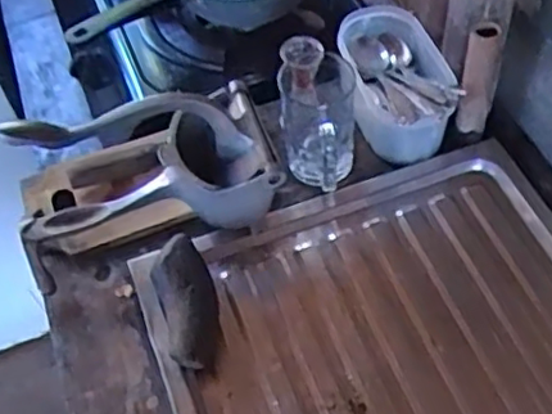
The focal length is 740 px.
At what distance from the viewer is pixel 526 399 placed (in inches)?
24.63

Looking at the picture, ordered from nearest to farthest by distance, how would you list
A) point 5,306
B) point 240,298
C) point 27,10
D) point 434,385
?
1. point 434,385
2. point 240,298
3. point 27,10
4. point 5,306

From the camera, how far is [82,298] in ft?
2.33

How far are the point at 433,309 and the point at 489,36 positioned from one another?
10.31 inches

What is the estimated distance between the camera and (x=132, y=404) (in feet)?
2.12

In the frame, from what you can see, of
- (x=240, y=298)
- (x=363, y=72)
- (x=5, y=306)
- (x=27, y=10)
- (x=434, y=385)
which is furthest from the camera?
(x=5, y=306)

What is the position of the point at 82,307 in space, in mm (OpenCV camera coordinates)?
(-176, 92, 694)

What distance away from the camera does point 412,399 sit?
24.94 inches

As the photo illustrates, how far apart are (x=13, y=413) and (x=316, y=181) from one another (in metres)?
1.10

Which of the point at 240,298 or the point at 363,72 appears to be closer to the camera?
the point at 240,298

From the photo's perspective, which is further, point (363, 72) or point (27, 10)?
point (27, 10)

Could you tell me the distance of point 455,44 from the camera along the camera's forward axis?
0.74 m

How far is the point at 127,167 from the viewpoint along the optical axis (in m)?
0.76

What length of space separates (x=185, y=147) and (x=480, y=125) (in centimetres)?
30.8

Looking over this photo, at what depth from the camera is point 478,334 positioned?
665mm

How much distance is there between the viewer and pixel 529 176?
2.505 ft

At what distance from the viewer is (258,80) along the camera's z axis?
89.0 cm

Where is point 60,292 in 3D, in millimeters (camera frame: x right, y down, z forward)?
(-202, 80, 715)

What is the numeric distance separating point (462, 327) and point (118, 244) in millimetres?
335

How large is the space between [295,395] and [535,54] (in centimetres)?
41.1

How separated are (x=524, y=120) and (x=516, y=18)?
4.43 inches

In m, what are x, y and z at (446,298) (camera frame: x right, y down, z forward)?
(0.160, 0.086, 0.694)

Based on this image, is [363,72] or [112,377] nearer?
[112,377]
